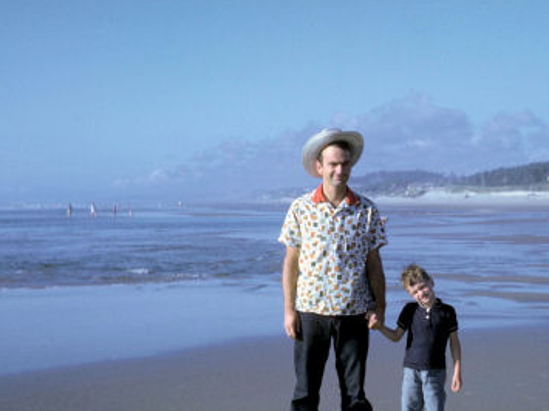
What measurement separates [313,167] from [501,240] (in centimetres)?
2209

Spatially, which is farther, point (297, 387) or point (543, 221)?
point (543, 221)

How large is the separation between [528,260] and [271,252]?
24.4ft

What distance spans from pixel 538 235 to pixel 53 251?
56.9ft

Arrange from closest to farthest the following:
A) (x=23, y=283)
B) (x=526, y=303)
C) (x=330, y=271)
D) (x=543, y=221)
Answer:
1. (x=330, y=271)
2. (x=526, y=303)
3. (x=23, y=283)
4. (x=543, y=221)

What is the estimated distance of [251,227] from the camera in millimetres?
38749

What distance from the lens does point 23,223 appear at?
46.6 m

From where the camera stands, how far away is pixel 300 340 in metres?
4.41

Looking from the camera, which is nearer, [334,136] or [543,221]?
[334,136]

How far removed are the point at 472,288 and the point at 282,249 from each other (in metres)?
10.1

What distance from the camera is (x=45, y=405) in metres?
5.87

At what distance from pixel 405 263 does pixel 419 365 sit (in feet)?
44.9

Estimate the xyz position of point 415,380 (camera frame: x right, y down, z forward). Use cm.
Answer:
(86, 107, 440)

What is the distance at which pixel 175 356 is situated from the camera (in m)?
7.65

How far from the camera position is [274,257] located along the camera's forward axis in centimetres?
1990

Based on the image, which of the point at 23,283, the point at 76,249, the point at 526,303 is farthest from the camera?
the point at 76,249

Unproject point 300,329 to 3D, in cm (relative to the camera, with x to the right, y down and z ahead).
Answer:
(16, 75, 441)

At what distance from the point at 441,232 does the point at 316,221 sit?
92.8 ft

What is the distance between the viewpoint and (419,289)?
436 centimetres

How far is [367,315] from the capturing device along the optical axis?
4378 millimetres

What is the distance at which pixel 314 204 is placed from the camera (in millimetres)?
4346

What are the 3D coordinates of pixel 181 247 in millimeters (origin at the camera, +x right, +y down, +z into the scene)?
(-2995, 1389, 23985)

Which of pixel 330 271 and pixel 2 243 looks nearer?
pixel 330 271
